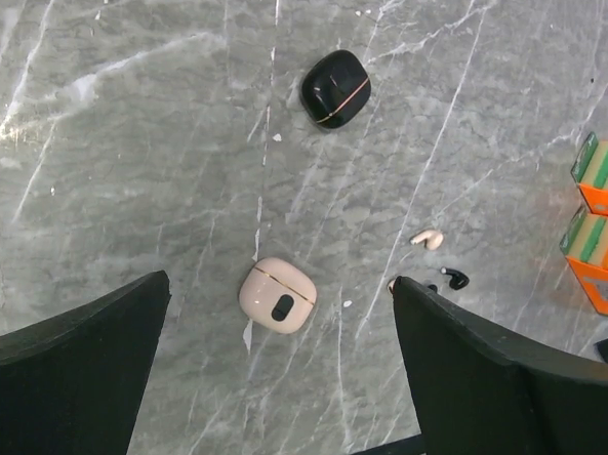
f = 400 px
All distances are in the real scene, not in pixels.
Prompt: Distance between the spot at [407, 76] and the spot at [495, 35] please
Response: 5.1 inches

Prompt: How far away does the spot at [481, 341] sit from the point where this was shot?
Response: 3.4 inches

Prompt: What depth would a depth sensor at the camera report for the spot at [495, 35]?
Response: 15.7 inches

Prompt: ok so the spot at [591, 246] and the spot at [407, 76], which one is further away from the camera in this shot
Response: the spot at [591, 246]

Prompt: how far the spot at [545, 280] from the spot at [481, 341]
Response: 18.6 inches

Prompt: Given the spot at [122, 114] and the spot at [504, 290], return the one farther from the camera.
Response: the spot at [504, 290]

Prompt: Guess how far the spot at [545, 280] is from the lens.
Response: 19.0 inches

